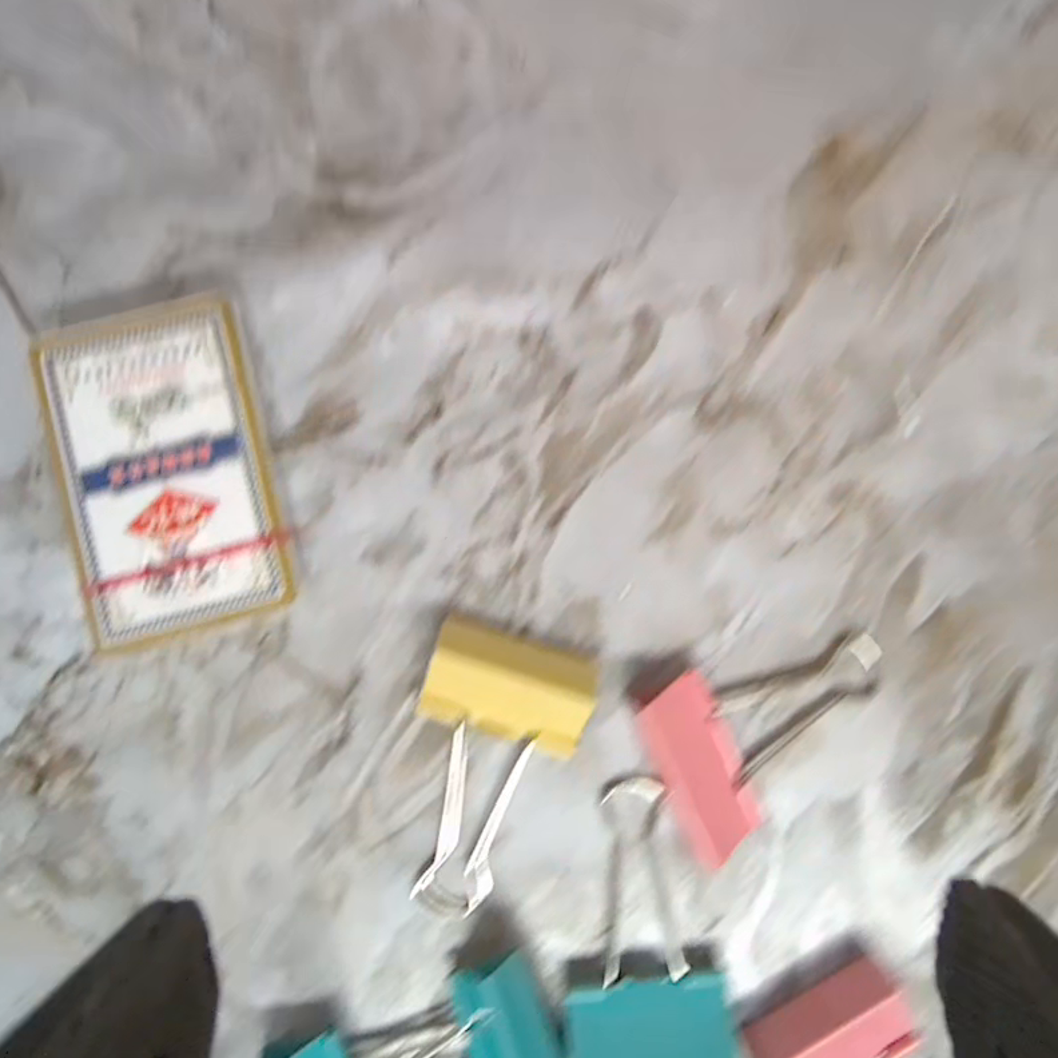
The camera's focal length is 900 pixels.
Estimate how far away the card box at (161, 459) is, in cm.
25.1
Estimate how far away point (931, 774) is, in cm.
29.9
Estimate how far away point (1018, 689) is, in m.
0.303
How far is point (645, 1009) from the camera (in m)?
0.276
